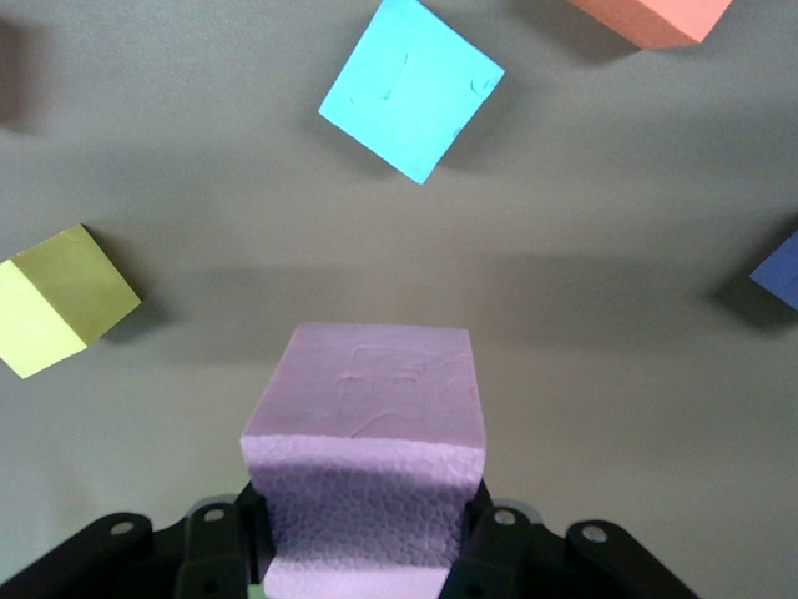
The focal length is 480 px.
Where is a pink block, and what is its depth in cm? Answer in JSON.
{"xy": [364, 436], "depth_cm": 11.5}
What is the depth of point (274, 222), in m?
0.305
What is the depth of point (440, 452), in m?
0.115
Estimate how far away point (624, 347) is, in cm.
32.9
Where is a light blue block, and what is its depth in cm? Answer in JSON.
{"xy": [414, 81], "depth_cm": 21.0}
